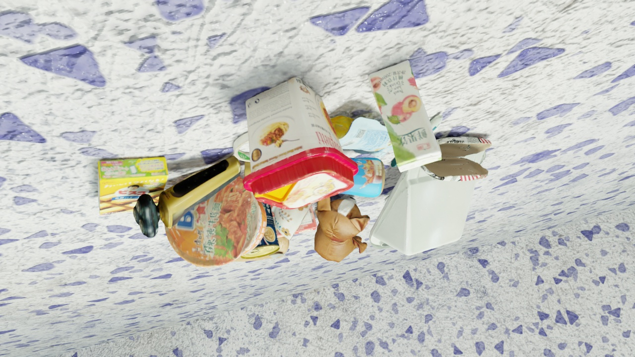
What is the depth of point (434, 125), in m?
0.781
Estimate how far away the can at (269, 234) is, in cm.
86.1
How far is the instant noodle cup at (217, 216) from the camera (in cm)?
73.9
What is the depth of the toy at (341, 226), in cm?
102.2
